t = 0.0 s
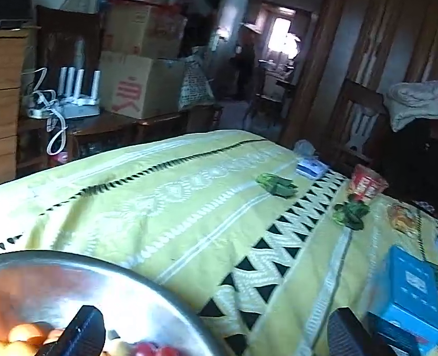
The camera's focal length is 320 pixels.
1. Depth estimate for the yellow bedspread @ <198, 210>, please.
Its depth is about 0.63 metres.
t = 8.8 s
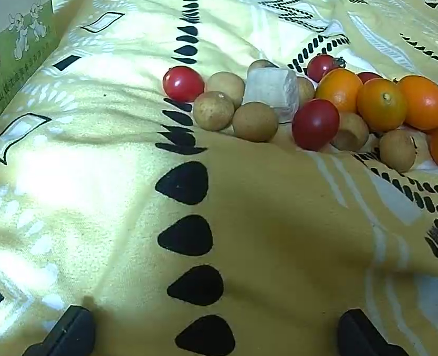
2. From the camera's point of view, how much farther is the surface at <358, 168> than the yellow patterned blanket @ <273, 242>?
0.04 metres behind.
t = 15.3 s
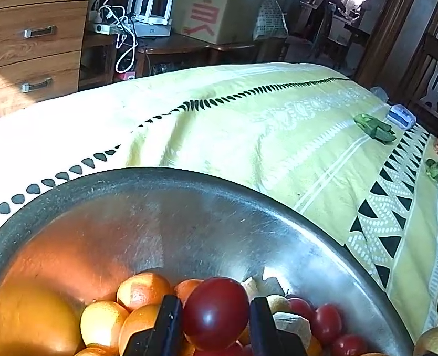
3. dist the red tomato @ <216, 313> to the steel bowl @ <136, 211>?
Close to 0.12 metres.
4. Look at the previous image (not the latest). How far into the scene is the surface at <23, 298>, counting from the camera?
Estimated at 0.09 metres.
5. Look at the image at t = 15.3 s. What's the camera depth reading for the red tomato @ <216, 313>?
Its depth is about 0.11 metres.
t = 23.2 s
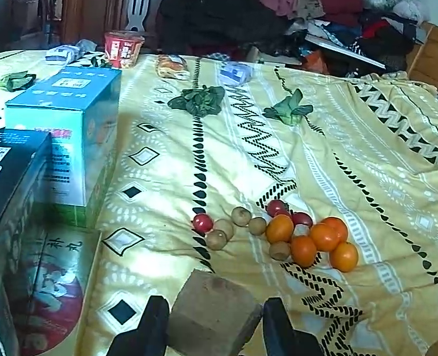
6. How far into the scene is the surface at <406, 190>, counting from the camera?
Somewhere near 0.59 metres.
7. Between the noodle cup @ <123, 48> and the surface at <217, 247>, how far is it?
That's roughly 0.80 metres.
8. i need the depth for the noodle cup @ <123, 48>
Roughly 0.93 metres from the viewpoint.
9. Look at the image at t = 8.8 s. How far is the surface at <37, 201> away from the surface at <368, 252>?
approx 0.13 metres
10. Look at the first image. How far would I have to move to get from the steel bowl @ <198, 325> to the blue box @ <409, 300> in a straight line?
0.23 metres
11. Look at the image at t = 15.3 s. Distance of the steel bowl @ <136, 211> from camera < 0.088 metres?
No
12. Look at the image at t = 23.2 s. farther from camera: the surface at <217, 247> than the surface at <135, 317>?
Yes
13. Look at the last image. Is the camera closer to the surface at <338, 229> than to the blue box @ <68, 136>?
No
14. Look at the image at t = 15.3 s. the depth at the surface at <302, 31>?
Its depth is about 4.48 metres.
